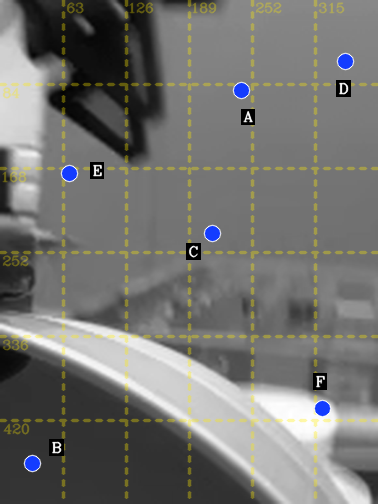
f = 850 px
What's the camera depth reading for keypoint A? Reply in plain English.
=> The estimated depth of keypoint A from the camera is 41.5 inches.
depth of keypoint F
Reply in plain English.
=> In this image, the depth of keypoint F is roughly 19.7 inches.
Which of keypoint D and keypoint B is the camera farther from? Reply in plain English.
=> Out of keypoint D and keypoint B, the one further from the camera is keypoint D.
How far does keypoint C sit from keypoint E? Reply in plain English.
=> Going straight from keypoint E to keypoint C covers 7.7 inches.
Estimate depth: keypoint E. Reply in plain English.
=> The distance between the camera and keypoint E comes out to 43.5 inches.
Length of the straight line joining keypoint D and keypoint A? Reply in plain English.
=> distance from keypoint D to keypoint A is roughly 5.2 inches
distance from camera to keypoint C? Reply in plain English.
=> From the viewpoint of this photo, keypoint C is 42.7 inches away.
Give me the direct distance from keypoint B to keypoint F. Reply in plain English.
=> Measured point to point, keypoint B and keypoint F are 15.6 inches apart.
